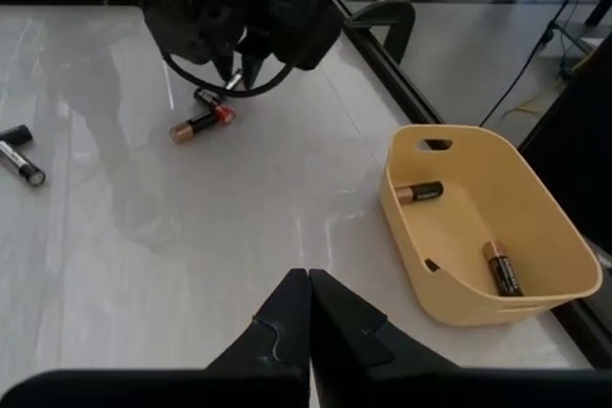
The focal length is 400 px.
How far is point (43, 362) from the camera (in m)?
0.227
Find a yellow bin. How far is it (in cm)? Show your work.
Position in the image: (497, 205)
Endpoints: (399, 248), (547, 191)
Span in pixels = √((547 − 399)² + (248 − 191)²) = 159 px
Actual span ≈ 11.4 cm
Distance = focal length × actual span ÷ span in pixels = 400 × 11.4 ÷ 159 = 28.7 cm
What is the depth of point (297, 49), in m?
0.304
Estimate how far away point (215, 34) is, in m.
0.289
